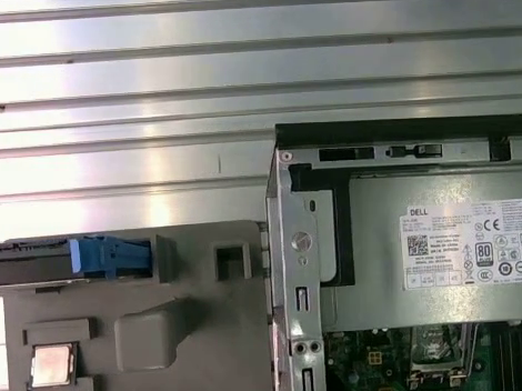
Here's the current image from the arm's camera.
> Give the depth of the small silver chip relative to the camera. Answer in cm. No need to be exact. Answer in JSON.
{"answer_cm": 36}
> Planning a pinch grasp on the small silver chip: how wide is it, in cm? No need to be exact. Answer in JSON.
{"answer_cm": 3}
